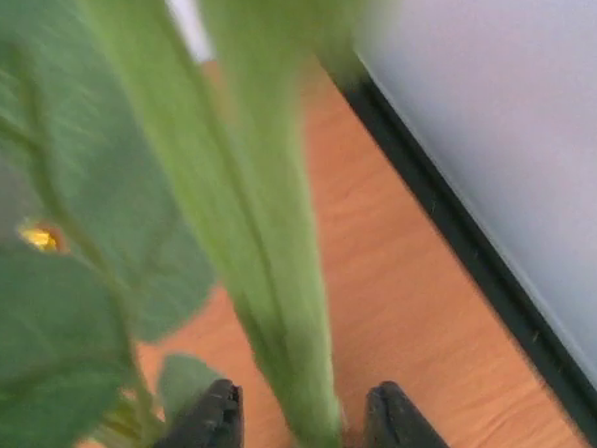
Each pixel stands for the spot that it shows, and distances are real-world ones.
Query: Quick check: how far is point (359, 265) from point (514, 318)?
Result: roughly 0.129m
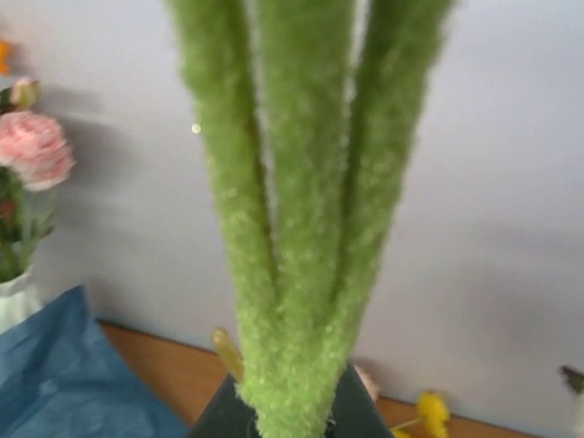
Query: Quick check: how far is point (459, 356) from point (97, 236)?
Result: roughly 0.564m
